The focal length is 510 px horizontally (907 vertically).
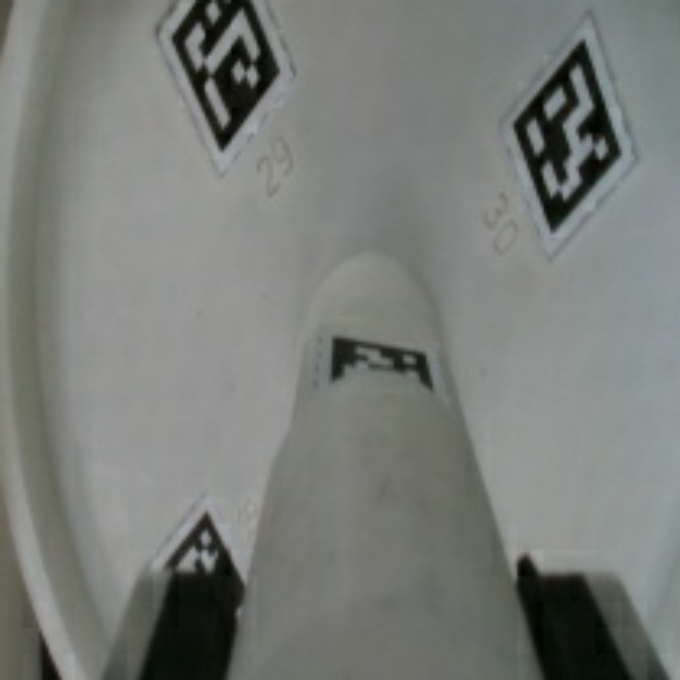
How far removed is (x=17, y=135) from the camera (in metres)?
0.128

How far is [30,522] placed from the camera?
148 mm

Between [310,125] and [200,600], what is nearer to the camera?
[200,600]

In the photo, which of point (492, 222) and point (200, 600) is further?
point (492, 222)

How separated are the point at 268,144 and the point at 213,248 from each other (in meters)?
0.023

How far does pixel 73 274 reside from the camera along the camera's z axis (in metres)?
0.146

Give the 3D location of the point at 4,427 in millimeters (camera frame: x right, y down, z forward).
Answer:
(-92, 14, 142)

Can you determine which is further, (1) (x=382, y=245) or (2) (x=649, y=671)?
(1) (x=382, y=245)

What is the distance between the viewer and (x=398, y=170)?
0.138m

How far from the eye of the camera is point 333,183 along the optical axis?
0.456 ft

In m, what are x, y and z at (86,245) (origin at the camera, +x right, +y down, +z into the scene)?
(-0.071, -0.015, 0.144)

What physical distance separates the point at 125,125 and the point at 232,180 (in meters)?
0.030

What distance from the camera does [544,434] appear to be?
149mm

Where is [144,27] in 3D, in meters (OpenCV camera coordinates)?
(-0.051, -0.046, 0.134)

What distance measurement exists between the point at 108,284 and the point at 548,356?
124mm

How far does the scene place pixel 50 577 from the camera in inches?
5.99

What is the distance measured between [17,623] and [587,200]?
0.597 feet

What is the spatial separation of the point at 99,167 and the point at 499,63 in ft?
0.353

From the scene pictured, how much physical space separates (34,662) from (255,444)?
0.285 feet

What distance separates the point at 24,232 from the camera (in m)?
0.138

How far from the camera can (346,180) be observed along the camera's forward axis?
0.455 feet
